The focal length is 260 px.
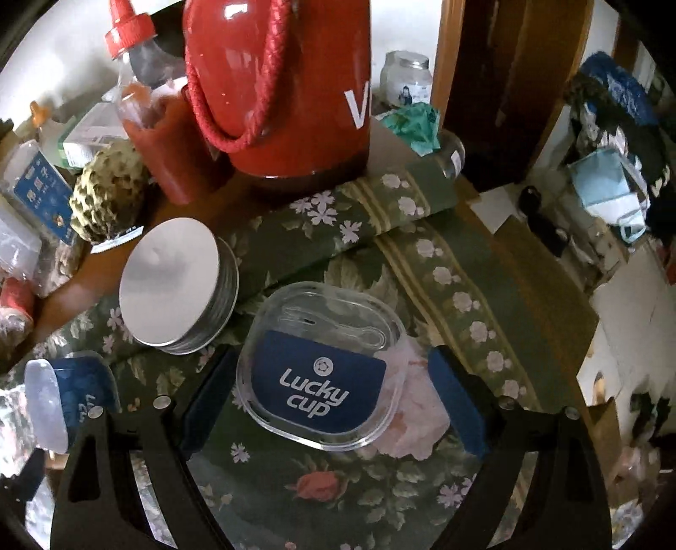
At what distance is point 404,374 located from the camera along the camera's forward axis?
0.109 meters

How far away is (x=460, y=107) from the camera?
1128 millimetres

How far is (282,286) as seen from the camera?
0.435ft

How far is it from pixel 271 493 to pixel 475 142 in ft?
5.628

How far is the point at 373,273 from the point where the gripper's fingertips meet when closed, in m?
0.045

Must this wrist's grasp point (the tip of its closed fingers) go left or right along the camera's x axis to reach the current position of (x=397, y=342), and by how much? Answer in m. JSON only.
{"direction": "right", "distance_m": 0.030}

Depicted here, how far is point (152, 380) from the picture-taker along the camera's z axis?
11.4 centimetres

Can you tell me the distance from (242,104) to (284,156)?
37 mm

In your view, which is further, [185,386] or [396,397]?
[396,397]

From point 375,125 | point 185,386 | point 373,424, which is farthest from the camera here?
point 375,125

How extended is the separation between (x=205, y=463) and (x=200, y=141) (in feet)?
0.623

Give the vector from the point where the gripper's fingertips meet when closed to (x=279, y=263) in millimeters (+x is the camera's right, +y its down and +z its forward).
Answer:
(-27, -45, 1)

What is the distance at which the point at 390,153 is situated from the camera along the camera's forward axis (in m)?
0.177

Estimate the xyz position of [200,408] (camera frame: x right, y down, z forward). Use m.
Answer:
(-0.043, 0.043, 0.072)

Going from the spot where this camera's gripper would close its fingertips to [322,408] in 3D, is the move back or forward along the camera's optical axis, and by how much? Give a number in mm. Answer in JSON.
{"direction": "back", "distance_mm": 33}

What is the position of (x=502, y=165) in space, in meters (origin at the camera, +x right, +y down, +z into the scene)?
(0.990, -0.657, 1.144)

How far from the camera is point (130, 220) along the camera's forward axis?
0.156m

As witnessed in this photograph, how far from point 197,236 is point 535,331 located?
0.189 metres

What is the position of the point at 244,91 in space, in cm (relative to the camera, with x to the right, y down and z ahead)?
(-3.9, -8.7, 9.3)

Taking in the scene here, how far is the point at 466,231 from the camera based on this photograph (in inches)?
5.58

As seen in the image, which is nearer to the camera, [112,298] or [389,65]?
[112,298]

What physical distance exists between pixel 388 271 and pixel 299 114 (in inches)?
3.51

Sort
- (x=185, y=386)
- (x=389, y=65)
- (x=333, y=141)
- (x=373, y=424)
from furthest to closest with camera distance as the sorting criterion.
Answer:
(x=389, y=65) > (x=333, y=141) > (x=373, y=424) > (x=185, y=386)

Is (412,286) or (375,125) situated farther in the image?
(375,125)

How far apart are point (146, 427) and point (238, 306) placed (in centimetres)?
8.3

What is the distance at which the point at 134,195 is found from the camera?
0.150 metres

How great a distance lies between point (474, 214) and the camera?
0.148m
